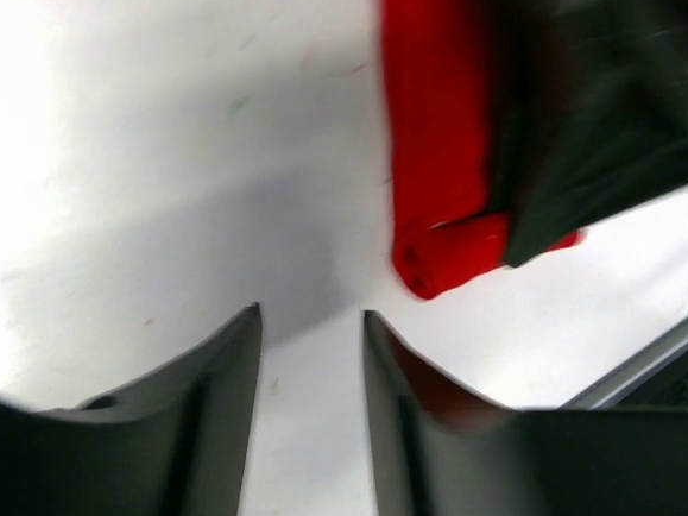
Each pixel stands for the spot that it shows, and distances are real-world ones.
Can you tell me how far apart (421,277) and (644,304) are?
0.195 metres

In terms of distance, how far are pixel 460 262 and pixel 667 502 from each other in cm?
15.1

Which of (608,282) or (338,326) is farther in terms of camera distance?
(608,282)

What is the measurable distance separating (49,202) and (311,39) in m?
0.098

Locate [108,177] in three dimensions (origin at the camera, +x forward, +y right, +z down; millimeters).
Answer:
(139, -72, -24)

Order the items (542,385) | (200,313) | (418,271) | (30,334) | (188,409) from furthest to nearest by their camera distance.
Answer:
(542,385), (418,271), (200,313), (30,334), (188,409)

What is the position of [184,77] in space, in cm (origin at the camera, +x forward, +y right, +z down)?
(14.2, -4.9, -5.6)

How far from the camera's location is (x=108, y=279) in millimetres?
146

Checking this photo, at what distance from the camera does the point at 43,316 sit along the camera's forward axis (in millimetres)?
140

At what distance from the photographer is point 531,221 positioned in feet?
0.562

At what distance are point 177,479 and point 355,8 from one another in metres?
0.155

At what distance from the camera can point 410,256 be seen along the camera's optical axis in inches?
7.31

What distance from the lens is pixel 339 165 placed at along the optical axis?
0.570 ft

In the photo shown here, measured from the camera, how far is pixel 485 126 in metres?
0.184

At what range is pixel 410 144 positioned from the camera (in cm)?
17.6

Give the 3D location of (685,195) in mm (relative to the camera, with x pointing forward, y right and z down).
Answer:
(284, 206, -38)

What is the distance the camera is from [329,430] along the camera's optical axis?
7.98 inches

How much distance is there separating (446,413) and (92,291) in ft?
0.397

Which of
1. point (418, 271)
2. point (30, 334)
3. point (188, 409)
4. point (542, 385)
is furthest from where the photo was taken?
point (542, 385)

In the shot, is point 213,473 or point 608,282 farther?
point 608,282

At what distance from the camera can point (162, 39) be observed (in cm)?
13.7

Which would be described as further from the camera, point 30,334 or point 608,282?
point 608,282

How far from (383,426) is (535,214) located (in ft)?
0.371
